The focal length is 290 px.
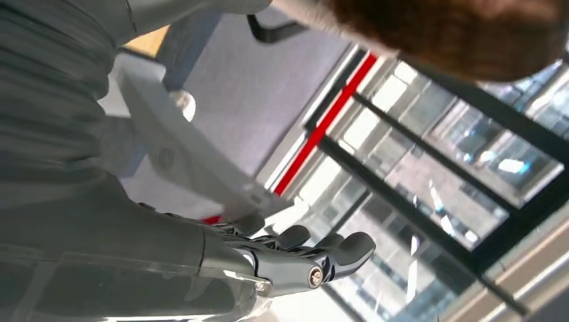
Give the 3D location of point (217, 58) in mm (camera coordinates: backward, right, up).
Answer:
(-1832, -421, 674)

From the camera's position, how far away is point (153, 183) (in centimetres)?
215.7

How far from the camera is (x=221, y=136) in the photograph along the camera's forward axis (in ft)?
7.816

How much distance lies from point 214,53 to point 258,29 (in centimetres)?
96.3

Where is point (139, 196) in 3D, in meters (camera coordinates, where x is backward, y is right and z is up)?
(-2.130, -1.066, -0.233)

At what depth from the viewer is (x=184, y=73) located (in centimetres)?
171.6

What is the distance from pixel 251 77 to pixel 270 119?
0.671m

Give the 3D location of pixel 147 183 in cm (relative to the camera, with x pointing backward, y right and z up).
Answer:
(-209.7, -99.5, -13.6)

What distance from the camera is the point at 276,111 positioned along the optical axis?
9.141 ft

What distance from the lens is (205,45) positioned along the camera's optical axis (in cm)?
170.3

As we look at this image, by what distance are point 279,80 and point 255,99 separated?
0.278 m

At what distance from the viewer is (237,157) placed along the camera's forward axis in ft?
9.267

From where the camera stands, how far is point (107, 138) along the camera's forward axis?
5.234 ft

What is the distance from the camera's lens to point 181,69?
1.679m

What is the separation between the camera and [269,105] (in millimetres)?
2628

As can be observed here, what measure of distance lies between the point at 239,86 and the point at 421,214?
185.0 cm
